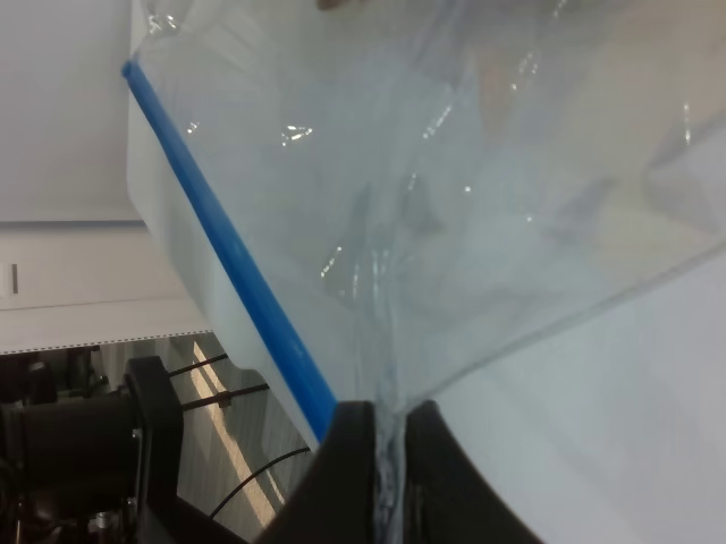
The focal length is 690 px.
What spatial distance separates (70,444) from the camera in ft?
1.653

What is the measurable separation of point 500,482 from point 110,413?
1.216 ft

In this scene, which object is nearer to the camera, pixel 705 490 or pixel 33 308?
pixel 705 490

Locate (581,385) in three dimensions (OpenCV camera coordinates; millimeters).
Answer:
(74, 39, 239)

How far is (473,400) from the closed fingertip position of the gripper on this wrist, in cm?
17.2

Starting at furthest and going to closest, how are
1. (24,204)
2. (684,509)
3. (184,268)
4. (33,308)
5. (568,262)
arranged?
(33,308) > (24,204) > (184,268) > (568,262) > (684,509)

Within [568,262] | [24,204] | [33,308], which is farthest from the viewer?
[33,308]

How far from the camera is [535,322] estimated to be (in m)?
0.255

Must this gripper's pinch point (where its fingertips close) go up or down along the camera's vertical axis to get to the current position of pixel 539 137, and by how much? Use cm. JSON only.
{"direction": "up", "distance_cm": 7.9}

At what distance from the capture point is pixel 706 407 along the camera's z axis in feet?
0.657

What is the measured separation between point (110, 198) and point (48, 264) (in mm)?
549

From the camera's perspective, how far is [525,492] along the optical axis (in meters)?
0.263

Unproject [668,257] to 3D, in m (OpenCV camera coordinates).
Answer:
(0.091, -0.005, 0.210)

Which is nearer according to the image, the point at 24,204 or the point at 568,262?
the point at 568,262

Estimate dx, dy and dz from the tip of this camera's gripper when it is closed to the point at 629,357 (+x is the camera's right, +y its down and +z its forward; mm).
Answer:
(82, -3, 102)

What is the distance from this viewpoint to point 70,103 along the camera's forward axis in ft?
2.617

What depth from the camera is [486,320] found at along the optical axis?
27.6 centimetres

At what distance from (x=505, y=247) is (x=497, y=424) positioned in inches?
2.77

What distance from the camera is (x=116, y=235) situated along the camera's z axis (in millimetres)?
1377

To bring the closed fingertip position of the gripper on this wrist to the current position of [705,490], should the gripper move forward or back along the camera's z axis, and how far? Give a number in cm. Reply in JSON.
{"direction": "back", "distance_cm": 3.1}

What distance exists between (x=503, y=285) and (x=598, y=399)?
5.7cm

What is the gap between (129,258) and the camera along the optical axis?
56.21 inches

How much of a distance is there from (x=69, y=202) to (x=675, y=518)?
91.8 cm

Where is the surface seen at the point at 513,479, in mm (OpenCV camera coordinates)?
(57, 80, 268)

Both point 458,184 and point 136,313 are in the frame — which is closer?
point 458,184

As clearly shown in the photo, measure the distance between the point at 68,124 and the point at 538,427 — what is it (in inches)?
28.78

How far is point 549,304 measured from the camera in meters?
0.249
